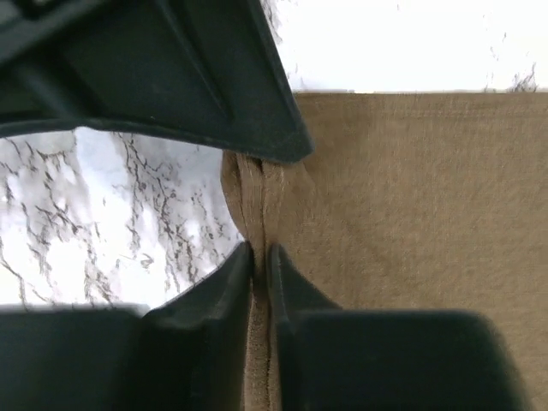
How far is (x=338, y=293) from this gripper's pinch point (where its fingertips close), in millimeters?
50

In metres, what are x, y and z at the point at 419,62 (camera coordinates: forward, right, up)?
(0.176, 0.076, 0.078)

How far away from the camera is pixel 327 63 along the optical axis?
176mm

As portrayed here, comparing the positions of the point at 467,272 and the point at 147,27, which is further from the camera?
the point at 467,272

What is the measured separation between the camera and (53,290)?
7.16 inches

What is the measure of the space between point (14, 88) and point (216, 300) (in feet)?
0.255

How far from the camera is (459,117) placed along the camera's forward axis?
0.566 feet

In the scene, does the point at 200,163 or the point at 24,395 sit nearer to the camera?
the point at 24,395

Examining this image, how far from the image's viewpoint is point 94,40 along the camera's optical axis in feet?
0.302

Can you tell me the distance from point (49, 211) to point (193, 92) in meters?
0.126

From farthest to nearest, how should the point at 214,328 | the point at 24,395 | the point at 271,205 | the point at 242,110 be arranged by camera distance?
the point at 271,205, the point at 242,110, the point at 214,328, the point at 24,395

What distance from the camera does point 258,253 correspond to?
14.9cm

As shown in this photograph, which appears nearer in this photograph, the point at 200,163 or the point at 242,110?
the point at 242,110

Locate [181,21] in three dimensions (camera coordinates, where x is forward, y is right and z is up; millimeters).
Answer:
(97, -28, 55)

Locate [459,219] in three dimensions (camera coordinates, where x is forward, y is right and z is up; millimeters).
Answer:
(175, 96, -5)

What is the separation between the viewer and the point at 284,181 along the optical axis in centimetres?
15.7

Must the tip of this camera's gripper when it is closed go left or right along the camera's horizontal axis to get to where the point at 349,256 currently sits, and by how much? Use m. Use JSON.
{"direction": "right", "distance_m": 0.044}

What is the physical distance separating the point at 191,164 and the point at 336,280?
97 mm

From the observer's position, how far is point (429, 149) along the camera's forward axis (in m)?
0.172

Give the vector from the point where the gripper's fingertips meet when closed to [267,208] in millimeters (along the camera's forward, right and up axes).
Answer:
(2, 2, 19)

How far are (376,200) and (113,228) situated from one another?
140 mm

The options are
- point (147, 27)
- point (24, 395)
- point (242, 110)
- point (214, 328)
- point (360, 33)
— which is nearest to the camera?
point (24, 395)

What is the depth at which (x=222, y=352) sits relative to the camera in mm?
75

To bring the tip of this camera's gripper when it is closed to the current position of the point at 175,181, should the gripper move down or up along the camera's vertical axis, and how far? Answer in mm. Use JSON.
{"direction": "up", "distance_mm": 33}

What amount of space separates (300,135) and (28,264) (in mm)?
164

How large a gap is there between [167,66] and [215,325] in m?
0.079

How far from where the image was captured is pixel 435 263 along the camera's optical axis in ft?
0.573
